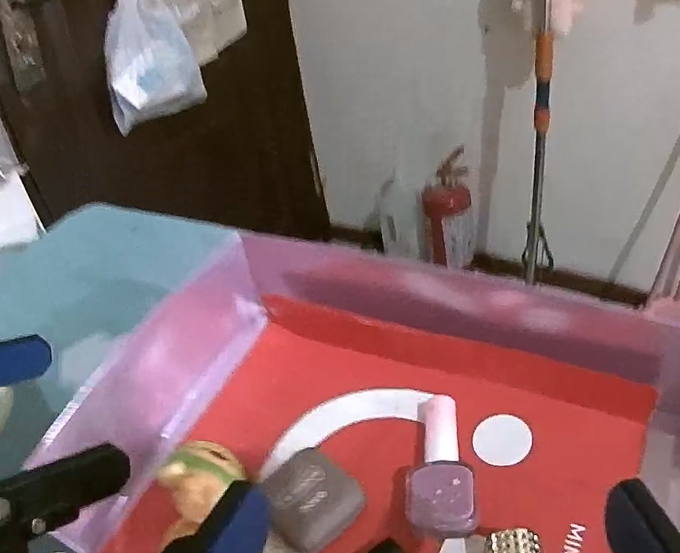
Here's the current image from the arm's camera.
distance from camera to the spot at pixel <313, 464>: 10 in
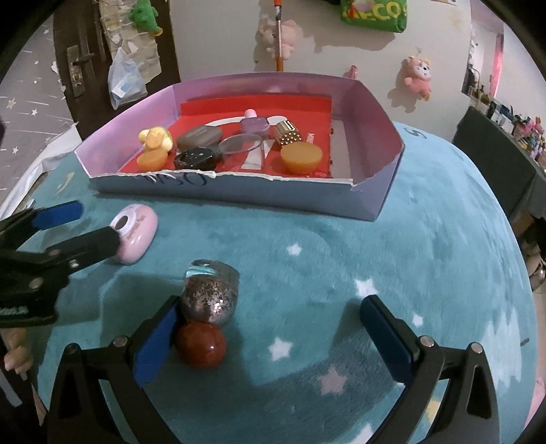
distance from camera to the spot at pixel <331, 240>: 6 in
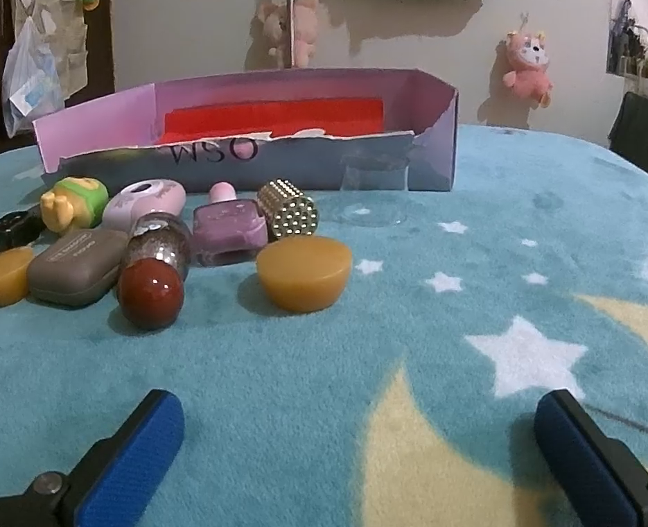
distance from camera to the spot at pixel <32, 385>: 5 in
